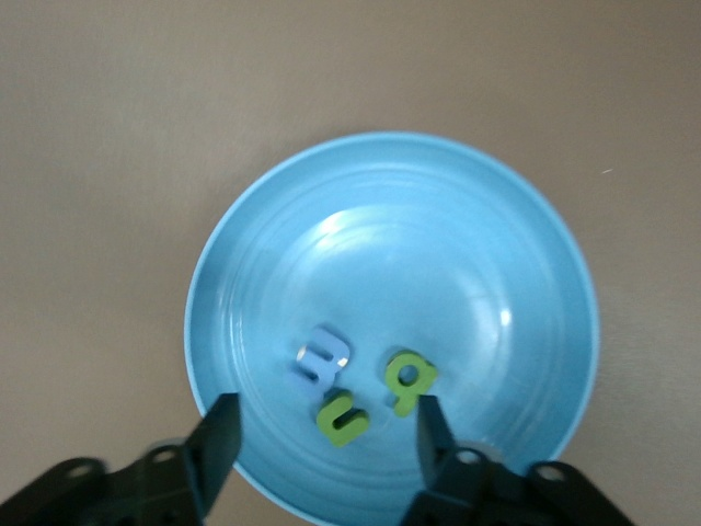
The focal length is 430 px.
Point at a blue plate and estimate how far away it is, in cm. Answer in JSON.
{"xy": [438, 252], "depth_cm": 22.0}
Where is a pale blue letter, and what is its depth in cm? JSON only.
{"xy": [323, 356], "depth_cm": 22.7}
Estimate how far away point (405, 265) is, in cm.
22.1
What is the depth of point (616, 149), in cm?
21.8
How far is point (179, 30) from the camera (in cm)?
22.0
